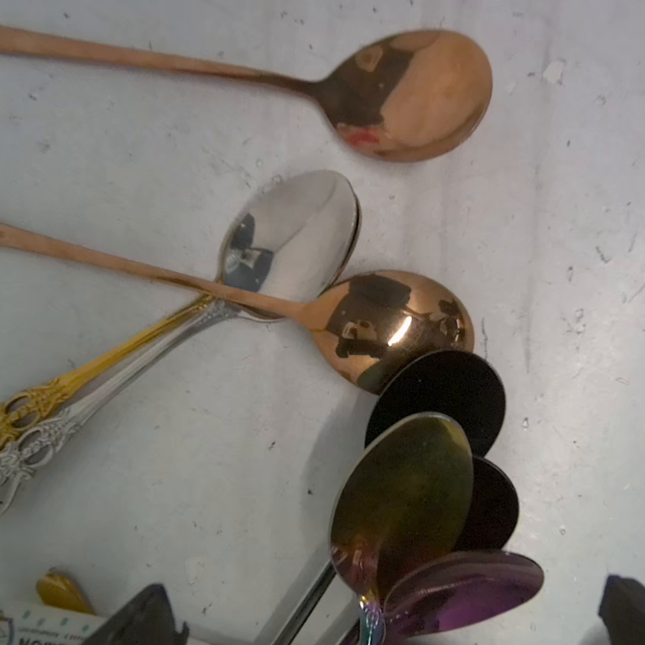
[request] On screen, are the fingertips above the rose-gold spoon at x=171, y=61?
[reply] No
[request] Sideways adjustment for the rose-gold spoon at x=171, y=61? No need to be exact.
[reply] Left by 3 inches
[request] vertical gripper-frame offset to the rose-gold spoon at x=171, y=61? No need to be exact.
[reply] Up by 4 inches
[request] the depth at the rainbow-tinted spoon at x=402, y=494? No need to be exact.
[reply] Roughly 5 inches
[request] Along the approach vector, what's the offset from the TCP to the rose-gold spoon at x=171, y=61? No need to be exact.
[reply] Roughly 4 inches
